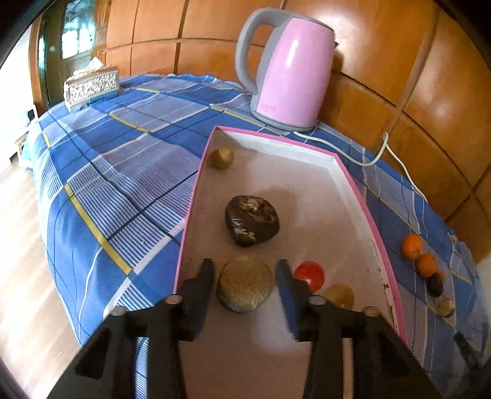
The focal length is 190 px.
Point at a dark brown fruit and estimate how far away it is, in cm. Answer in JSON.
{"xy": [251, 219], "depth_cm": 14.9}
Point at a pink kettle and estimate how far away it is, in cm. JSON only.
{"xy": [288, 87], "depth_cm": 27.7}
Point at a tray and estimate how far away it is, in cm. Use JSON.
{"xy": [248, 355], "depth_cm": 10.4}
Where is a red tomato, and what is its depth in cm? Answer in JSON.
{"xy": [309, 272], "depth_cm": 13.0}
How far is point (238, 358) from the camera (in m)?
0.102
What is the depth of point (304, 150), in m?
0.256
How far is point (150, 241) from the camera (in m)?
0.144
